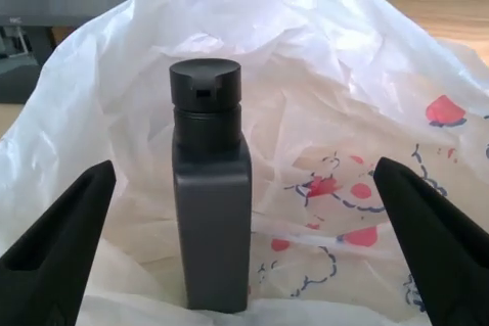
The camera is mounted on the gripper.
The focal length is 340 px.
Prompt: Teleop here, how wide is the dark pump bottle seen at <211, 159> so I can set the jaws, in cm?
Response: Approx. 3.3 cm

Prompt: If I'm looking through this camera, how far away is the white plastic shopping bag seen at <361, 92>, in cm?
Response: Approx. 26.1 cm

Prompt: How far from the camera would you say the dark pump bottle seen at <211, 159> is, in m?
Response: Approx. 0.147 m

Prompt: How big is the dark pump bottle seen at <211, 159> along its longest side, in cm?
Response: Approx. 13.3 cm

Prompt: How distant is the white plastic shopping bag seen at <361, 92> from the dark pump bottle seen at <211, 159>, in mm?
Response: Approx. 173 mm

